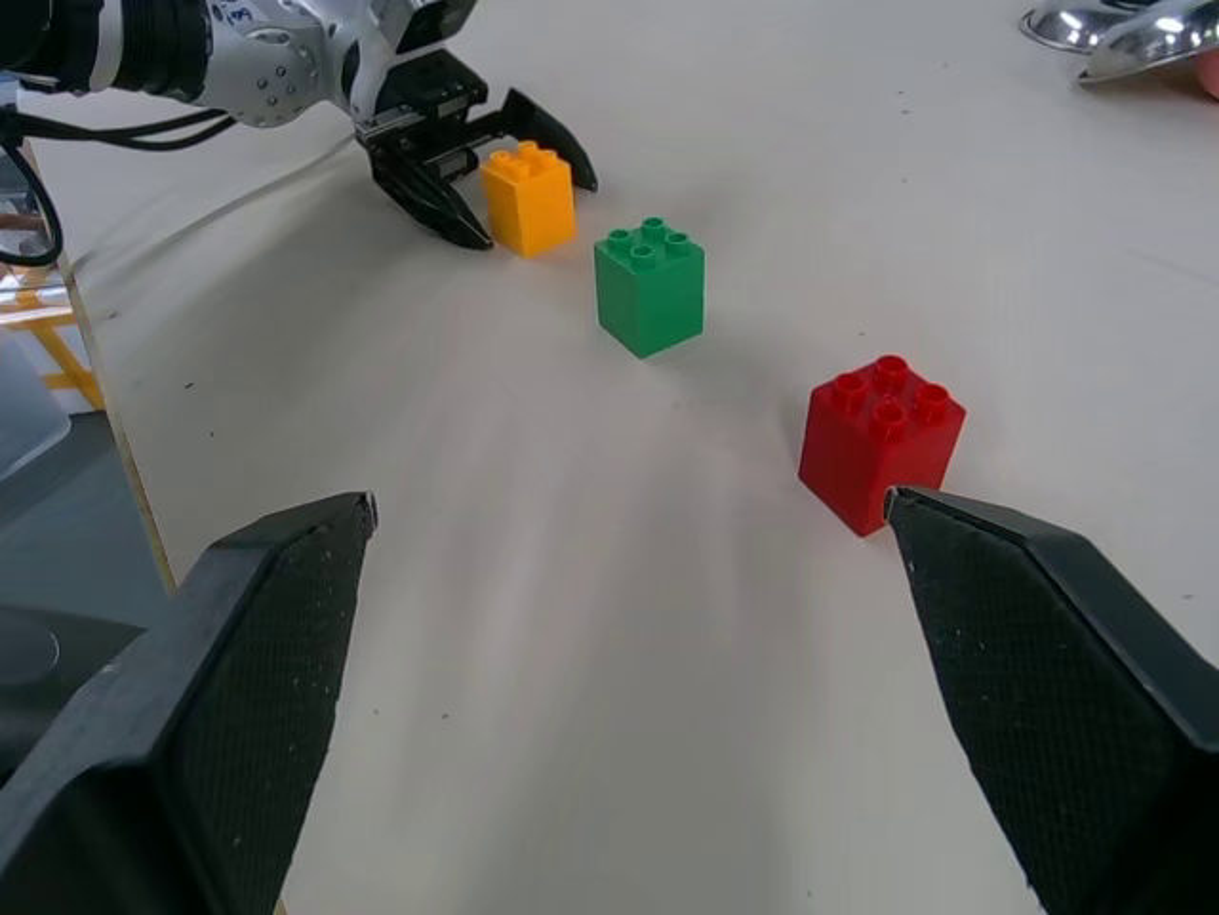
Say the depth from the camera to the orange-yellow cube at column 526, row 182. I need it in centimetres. About 34.2 cm from the camera.
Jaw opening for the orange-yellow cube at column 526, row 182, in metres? It's about 0.039 m across.
